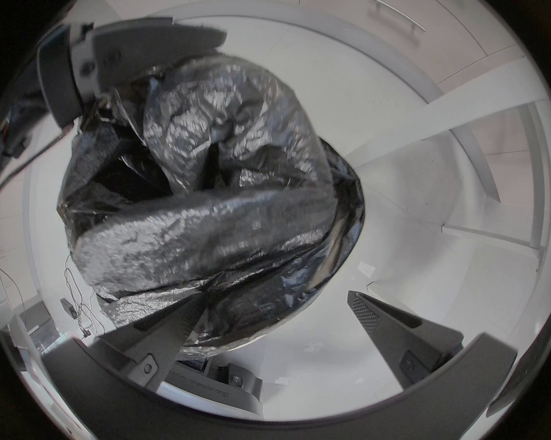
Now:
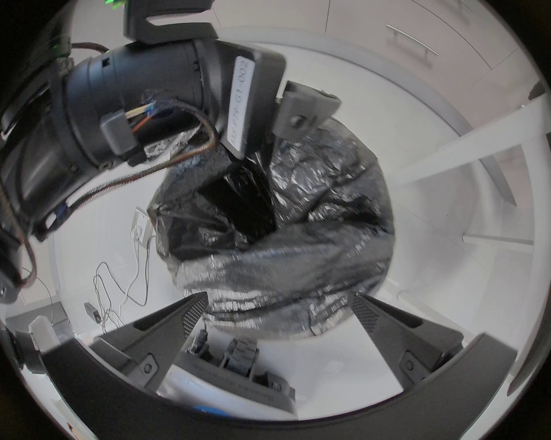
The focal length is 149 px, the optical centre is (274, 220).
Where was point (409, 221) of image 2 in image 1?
[382, 206]
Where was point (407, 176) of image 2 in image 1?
[381, 157]
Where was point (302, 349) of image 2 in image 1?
[267, 342]
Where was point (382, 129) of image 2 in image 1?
[355, 105]
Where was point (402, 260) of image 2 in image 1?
[373, 249]
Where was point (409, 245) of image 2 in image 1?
[382, 232]
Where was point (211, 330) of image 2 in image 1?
hidden
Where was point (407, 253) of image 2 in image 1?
[379, 241]
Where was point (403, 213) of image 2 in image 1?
[376, 197]
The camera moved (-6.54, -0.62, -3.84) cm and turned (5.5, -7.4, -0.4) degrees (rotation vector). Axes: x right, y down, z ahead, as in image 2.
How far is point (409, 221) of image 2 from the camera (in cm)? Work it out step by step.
In image 1: (382, 206)
Lens distortion: too large to triangulate
Depth by eye ≈ 33.5 cm
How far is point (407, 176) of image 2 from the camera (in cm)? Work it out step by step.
In image 1: (381, 157)
Lens distortion: too large to triangulate
Depth by eye ≈ 33.6 cm
